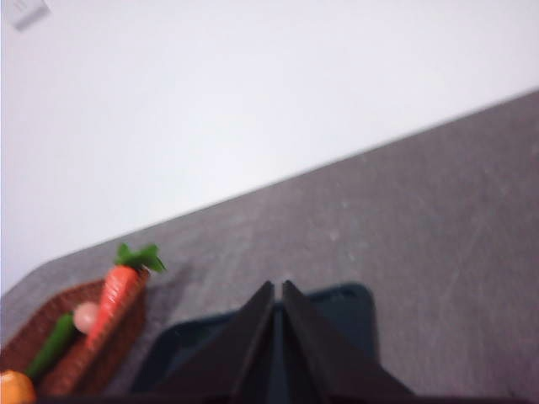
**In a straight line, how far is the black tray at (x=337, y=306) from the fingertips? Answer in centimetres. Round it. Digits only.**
29

